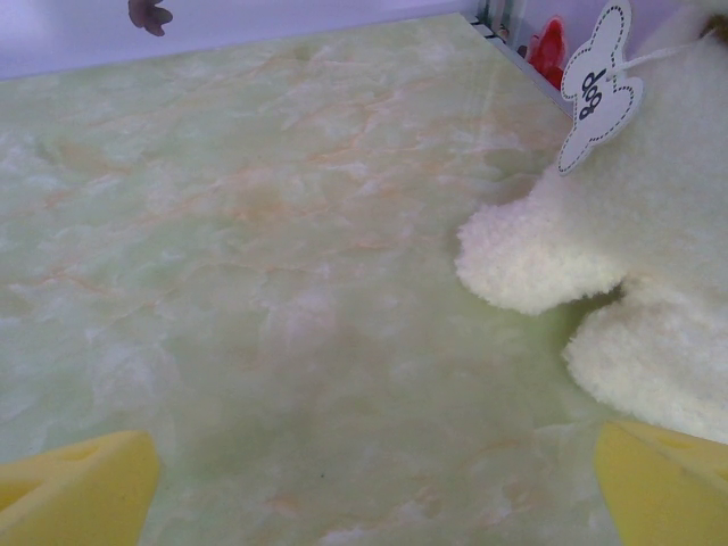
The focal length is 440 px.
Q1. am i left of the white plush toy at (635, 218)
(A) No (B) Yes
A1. (B) Yes

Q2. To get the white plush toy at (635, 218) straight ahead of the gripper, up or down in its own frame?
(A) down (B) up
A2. (B) up

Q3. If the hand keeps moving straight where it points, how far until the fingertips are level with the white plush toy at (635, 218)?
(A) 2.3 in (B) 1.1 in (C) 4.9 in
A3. (A) 2.3 in

